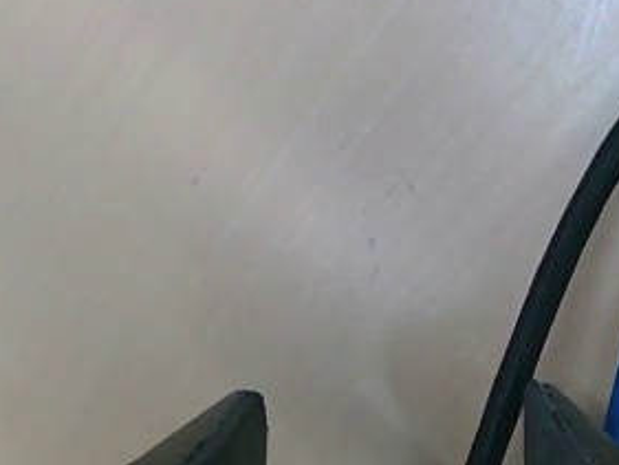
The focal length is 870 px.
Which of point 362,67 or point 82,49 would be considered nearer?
point 362,67

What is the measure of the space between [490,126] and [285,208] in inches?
1.92

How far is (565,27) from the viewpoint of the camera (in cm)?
16.5

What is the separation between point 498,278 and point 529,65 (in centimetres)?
4.2

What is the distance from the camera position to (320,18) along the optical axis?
7.46 inches

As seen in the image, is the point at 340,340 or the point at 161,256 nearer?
the point at 340,340

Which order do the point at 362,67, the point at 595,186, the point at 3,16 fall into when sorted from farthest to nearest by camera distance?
the point at 3,16 > the point at 362,67 > the point at 595,186

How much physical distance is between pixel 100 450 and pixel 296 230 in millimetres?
76

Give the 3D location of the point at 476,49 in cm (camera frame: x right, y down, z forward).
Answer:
(3.3, -3.6, 17.3)

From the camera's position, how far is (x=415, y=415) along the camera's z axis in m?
0.177

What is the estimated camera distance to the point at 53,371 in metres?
0.224

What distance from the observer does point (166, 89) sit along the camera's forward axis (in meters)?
0.208

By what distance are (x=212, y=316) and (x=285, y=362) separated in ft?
0.069

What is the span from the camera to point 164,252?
0.208 metres

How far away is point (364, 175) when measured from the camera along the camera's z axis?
0.603 ft

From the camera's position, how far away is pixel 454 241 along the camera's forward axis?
174mm

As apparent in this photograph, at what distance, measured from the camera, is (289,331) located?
192mm

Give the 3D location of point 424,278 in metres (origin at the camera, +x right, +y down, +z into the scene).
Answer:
(0.024, 0.010, 0.177)

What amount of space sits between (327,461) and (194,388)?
0.120 feet

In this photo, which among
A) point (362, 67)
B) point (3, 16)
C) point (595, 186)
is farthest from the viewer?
point (3, 16)

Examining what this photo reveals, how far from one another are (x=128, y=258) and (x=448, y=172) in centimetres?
8.2

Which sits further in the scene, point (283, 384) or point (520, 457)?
point (283, 384)

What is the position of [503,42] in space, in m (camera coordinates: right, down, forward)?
(0.038, -0.037, 0.170)
